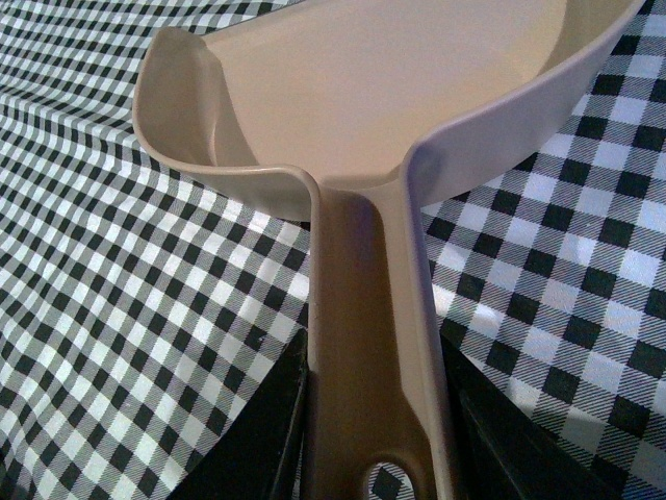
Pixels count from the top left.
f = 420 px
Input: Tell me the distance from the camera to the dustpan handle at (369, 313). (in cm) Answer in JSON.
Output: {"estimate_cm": 10.0}
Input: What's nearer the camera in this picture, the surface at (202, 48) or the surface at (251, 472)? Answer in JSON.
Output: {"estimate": "surface at (251, 472)"}
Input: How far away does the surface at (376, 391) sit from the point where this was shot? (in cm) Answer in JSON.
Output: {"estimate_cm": 9.2}
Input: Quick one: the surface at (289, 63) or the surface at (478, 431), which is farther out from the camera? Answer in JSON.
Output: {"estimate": "surface at (289, 63)"}
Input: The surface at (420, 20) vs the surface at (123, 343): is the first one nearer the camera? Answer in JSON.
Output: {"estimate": true}
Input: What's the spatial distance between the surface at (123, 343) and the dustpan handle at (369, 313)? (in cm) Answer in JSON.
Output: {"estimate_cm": 18.0}
